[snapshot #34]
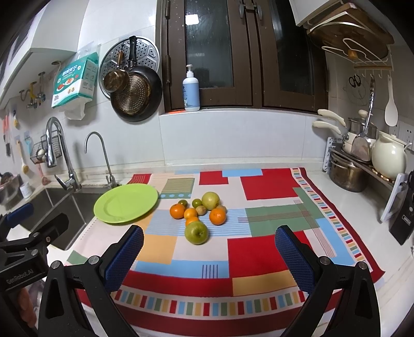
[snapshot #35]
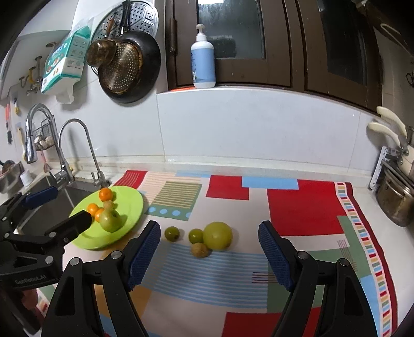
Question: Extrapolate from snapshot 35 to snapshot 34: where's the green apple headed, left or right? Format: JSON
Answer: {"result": "right"}

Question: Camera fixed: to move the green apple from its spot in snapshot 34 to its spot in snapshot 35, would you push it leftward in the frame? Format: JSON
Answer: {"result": "yes"}

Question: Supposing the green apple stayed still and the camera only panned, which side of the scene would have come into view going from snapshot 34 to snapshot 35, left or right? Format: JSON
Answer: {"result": "right"}

